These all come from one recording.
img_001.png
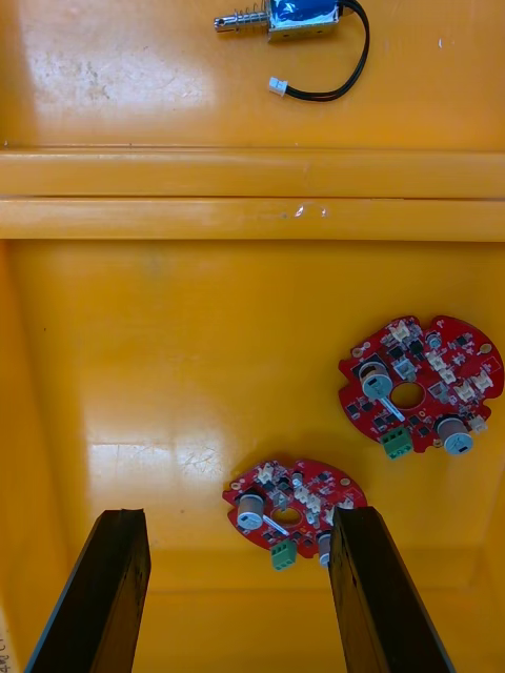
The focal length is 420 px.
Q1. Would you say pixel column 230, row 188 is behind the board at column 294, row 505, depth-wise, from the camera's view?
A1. No.

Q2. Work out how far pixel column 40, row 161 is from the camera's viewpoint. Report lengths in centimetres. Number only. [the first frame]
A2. 15.2

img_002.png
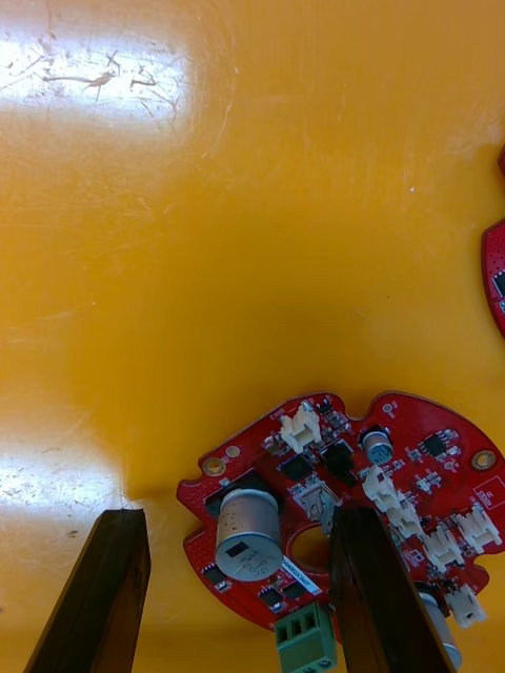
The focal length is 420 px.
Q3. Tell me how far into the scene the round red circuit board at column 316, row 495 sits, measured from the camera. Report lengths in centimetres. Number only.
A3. 10.8

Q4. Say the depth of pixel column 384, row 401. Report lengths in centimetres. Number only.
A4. 10.0

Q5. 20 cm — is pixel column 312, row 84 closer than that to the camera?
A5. Yes.

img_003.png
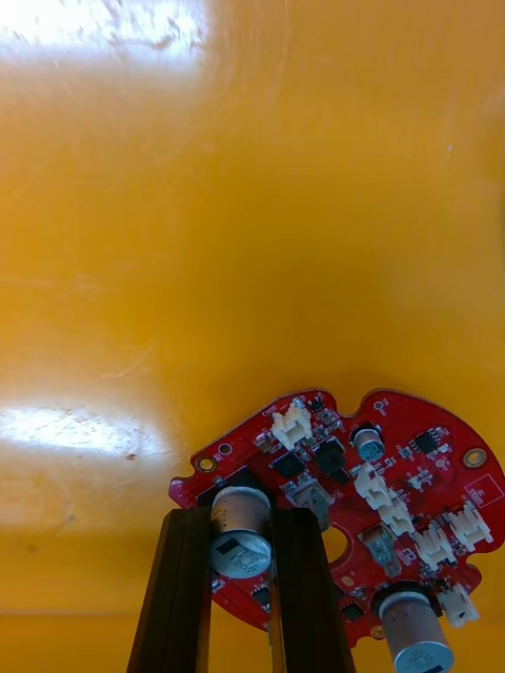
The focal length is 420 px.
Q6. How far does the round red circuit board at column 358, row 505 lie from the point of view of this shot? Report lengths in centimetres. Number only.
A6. 12.0

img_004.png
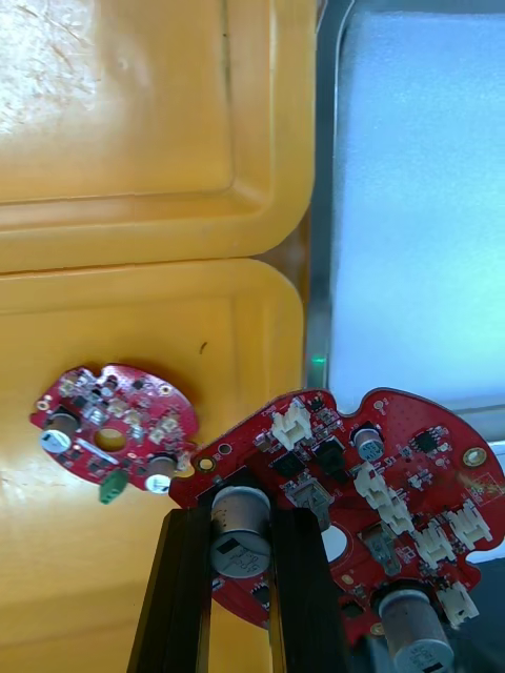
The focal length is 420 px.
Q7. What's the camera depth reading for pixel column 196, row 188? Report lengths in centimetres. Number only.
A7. 20.6

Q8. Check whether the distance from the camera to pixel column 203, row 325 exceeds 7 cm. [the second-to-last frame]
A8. Yes.

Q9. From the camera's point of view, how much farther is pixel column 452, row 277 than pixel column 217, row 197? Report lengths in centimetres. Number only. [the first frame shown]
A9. 6.8

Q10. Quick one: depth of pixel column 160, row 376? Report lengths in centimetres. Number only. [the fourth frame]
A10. 23.8

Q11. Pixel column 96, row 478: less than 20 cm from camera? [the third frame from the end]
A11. Yes.

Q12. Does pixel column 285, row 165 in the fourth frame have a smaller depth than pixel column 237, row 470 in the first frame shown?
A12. Yes.

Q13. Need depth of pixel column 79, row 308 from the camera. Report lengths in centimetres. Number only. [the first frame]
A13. 23.2

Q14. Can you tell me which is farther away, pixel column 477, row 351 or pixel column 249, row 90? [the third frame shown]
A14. pixel column 477, row 351

